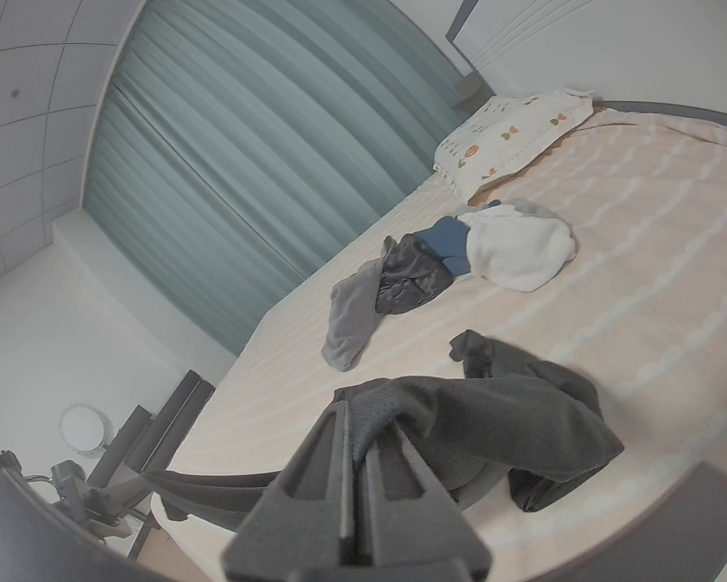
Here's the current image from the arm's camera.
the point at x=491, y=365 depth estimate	25.6 centimeters
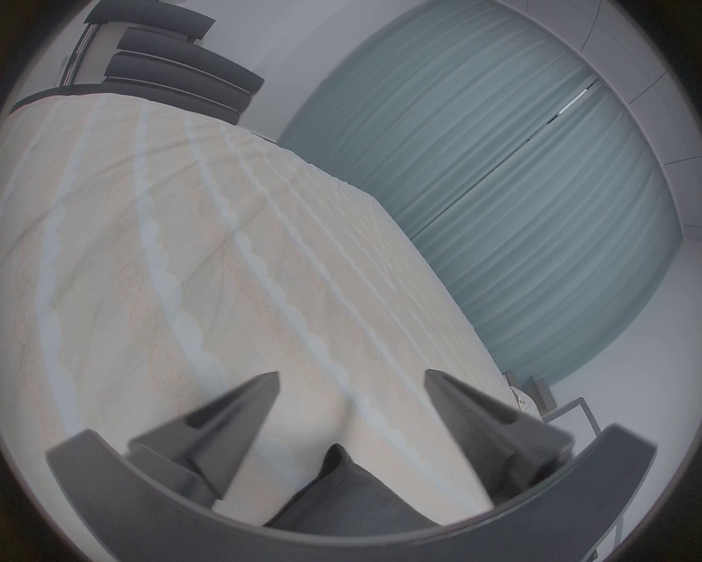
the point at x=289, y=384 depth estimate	11.0 centimeters
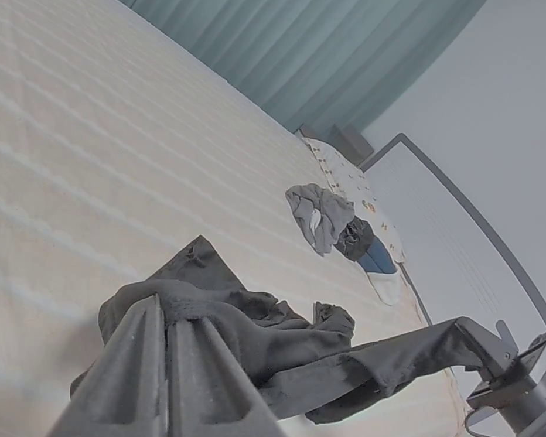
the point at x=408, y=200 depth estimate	165.7 centimeters
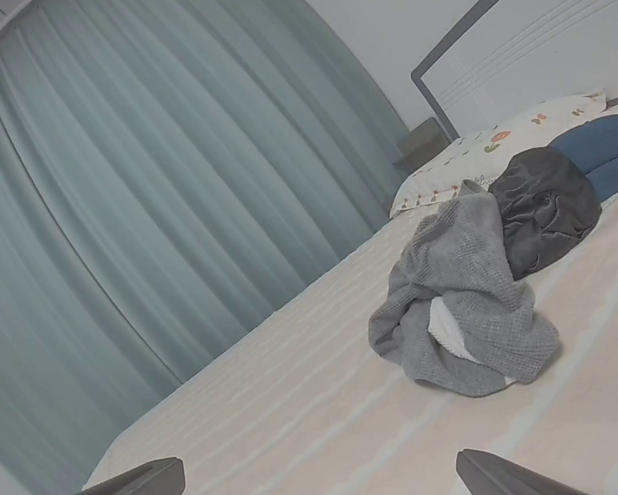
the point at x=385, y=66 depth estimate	135.6 centimeters
